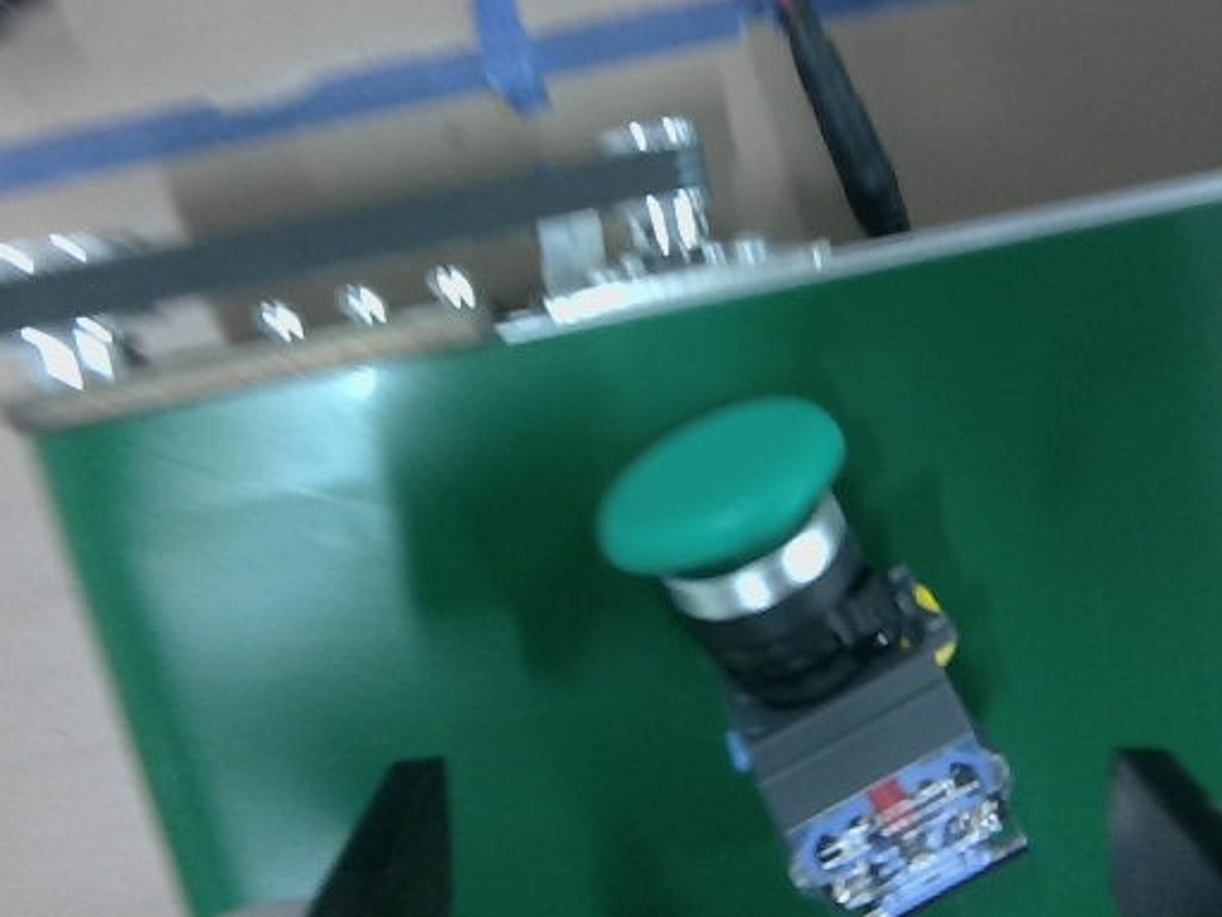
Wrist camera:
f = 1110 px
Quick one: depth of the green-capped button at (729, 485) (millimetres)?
Somewhere near 174 mm.
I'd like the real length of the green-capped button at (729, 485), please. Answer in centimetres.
Estimated 4 cm.
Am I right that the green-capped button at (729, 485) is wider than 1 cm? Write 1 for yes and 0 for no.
1
